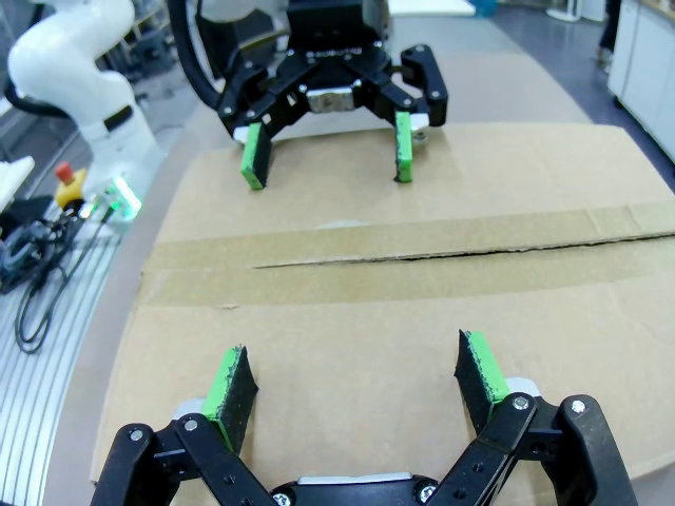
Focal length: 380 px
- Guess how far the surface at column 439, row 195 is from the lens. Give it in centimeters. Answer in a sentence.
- I'd estimate 21.0 centimeters.
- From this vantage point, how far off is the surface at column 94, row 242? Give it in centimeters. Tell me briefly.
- Approximately 60.6 centimeters.
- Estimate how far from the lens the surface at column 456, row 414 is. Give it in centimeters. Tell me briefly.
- Somewhere near 13.3 centimeters.
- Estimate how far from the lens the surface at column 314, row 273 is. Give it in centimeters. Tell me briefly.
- Somewhere near 18.8 centimeters.
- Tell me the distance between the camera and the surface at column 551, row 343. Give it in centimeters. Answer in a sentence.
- It's about 14.2 centimeters away.
